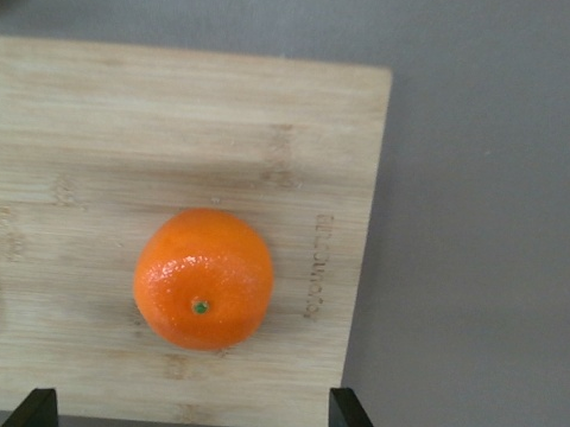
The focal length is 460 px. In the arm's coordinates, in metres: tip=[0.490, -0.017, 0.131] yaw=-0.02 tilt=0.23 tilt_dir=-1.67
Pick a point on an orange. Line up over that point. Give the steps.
Orange: at (202, 285)
Going straight down, the gripper lands at: (204, 311)
Offset right in the image: about 0.000 m
Offset up in the image: about 0.013 m
Image right, in the arm's axes = (cos(yaw), sin(yaw)) = (cos(-0.02), sin(-0.02)) = (1.000, -0.020)
Image up, in the arm's axes = (-sin(yaw), cos(yaw)) = (0.020, 1.000)
Move = offset right * image right + offset up * image up = 0.000 * (1.000, -0.020) + 0.013 * (0.020, 1.000) = (0.000, 0.013) m
Goal = tip + move = (0.490, -0.017) + (0.000, 0.013) = (0.490, -0.004) m
Length of the move = sqrt(0.000^2 + 0.013^2) = 0.013 m
Already lined up (within 0.02 m)? 0.013 < 0.02, so yes
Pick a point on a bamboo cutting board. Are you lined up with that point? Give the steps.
Bamboo cutting board: at (99, 139)
Going straight down, the gripper lands at: (204, 311)
Offset right in the image: about -0.060 m
Offset up in the image: about 0.077 m
Image right, in the arm's axes = (cos(yaw), sin(yaw)) = (cos(-0.02), sin(-0.02)) = (1.000, -0.020)
Image up, in the arm's axes = (-sin(yaw), cos(yaw)) = (0.020, 1.000)
Move = offset right * image right + offset up * image up = -0.060 * (1.000, -0.020) + 0.077 * (0.020, 1.000) = (-0.058, 0.078) m
Goal = tip + move = (0.490, -0.017) + (-0.058, 0.078) = (0.432, 0.061) m
Length of the move = sqrt((-0.058)^2 + 0.078^2) = 0.097 m
Lined up (within 0.02 m)? 0.097 >= 0.02, so no
